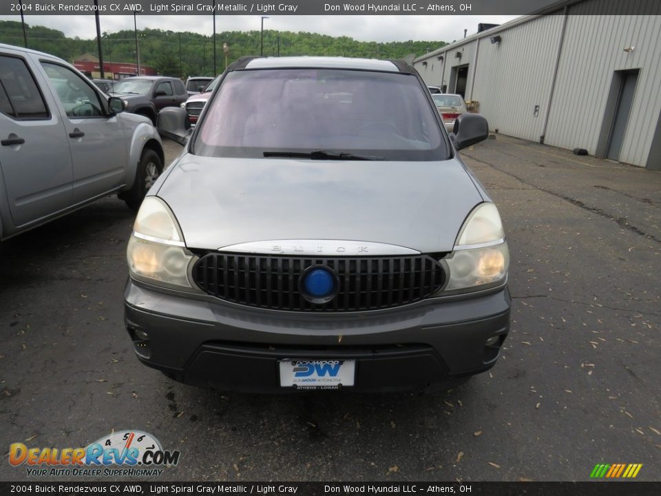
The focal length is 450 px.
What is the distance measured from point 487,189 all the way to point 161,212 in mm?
7321

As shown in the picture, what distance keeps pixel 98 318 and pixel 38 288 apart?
92cm

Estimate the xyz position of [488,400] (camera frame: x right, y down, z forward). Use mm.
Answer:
(900, 868, 2564)

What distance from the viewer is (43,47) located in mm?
64500

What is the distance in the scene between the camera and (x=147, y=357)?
2039 mm

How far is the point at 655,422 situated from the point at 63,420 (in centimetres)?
313

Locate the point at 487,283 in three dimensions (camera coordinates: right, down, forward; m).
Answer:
(0.71, 0.16, 2.04)

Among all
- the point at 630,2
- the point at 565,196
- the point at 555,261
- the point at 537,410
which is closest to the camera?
the point at 537,410

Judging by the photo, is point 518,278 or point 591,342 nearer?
point 591,342

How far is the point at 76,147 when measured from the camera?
14.5 ft

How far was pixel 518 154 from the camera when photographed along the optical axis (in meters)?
13.8

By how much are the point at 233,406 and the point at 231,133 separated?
5.36 ft

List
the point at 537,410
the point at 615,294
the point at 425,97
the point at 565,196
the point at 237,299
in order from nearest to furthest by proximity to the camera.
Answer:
1. the point at 237,299
2. the point at 537,410
3. the point at 425,97
4. the point at 615,294
5. the point at 565,196

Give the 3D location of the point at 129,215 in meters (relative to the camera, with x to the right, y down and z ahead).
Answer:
(-2.75, -0.44, 6.16)

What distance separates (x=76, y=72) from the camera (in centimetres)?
487

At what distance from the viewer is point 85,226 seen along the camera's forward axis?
5621mm

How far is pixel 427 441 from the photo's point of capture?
2.25 metres

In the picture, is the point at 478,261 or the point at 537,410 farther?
the point at 537,410

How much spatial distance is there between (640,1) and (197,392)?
14.1m

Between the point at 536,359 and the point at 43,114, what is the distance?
4.50m

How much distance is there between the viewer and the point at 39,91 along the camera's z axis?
4.07m

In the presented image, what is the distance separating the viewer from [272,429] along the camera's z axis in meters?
2.30
